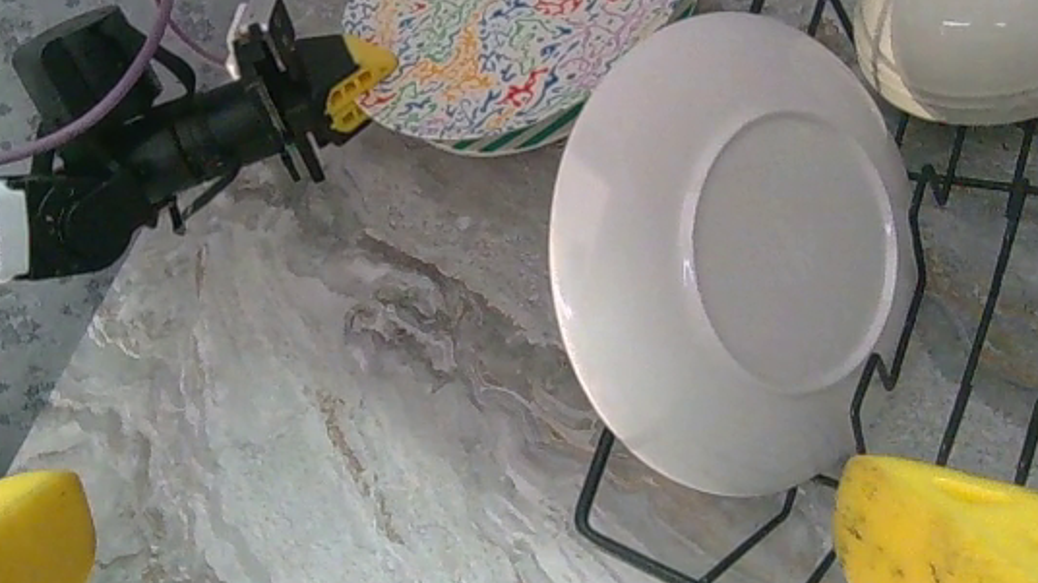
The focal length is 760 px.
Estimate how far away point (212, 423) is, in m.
0.565
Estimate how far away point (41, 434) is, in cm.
67.1
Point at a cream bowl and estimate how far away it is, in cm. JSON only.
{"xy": [961, 14], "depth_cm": 31.7}
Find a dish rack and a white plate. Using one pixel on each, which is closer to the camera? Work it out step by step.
Dish rack: at (930, 183), depth ~ 36.8 cm
White plate: at (732, 262), depth ~ 28.4 cm
Depths: 28.4 < 36.8
Answer: white plate
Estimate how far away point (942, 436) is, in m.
0.326
